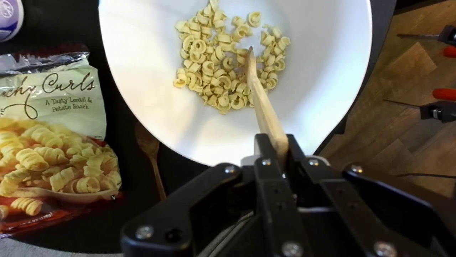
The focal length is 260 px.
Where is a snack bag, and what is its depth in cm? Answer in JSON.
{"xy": [61, 175], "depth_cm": 44.8}
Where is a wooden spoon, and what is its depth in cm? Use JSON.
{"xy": [148, 142], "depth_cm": 46.9}
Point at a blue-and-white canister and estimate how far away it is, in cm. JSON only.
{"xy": [8, 11], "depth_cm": 39.2}
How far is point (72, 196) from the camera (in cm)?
45.7
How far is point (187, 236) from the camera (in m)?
0.086
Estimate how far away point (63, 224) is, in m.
0.511
